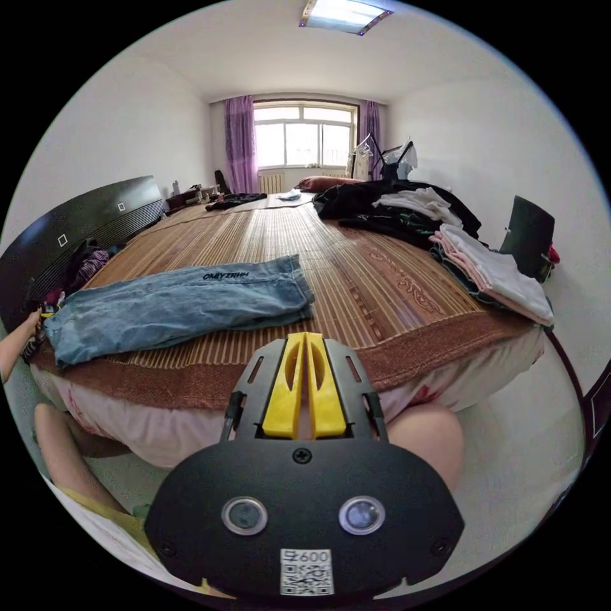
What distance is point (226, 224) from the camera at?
Roughly 867 millimetres.
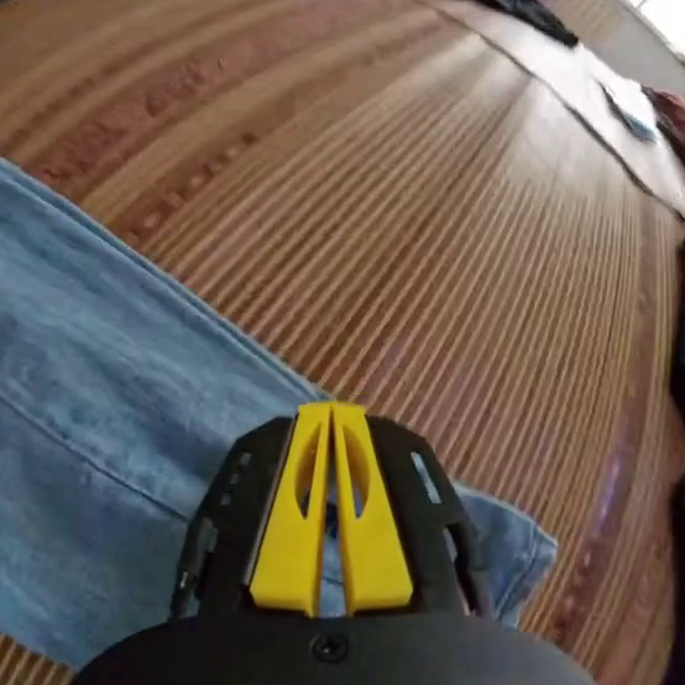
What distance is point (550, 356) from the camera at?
Roughly 317 millimetres.
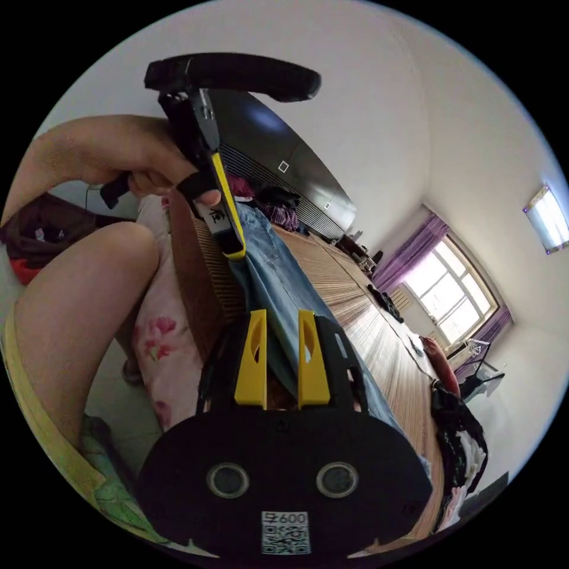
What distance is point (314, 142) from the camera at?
Roughly 1167 millimetres.
